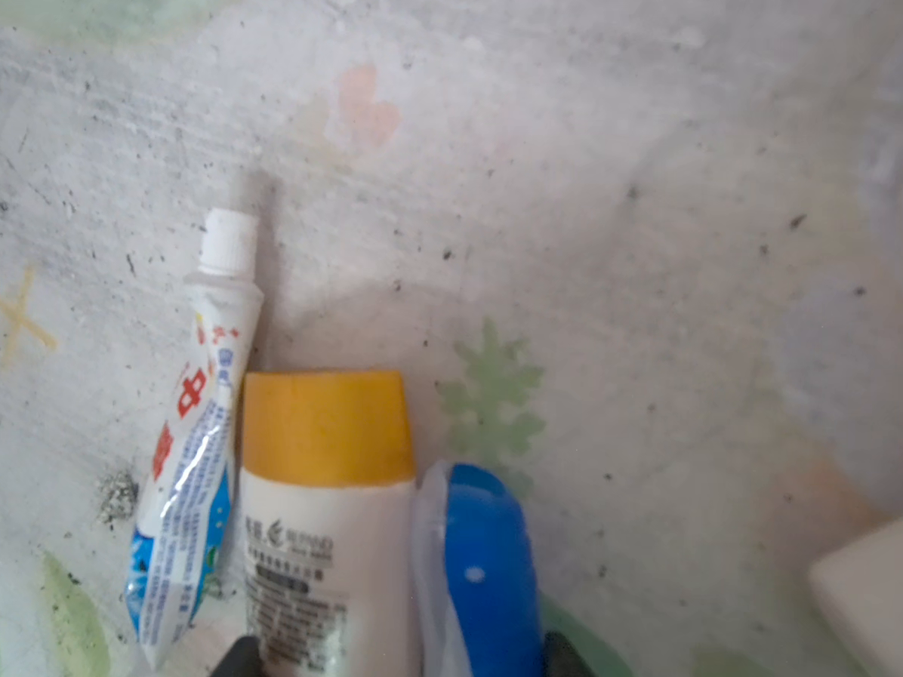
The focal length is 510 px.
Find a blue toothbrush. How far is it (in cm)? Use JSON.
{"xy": [488, 560], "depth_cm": 8.4}
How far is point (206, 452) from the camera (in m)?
0.114
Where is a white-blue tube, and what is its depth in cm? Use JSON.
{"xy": [197, 458], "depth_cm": 11.4}
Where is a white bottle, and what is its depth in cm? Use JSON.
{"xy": [322, 521], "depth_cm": 8.6}
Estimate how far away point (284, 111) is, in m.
0.114
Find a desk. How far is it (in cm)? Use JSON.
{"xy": [627, 128], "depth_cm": 9.1}
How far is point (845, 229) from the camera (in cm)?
8.1
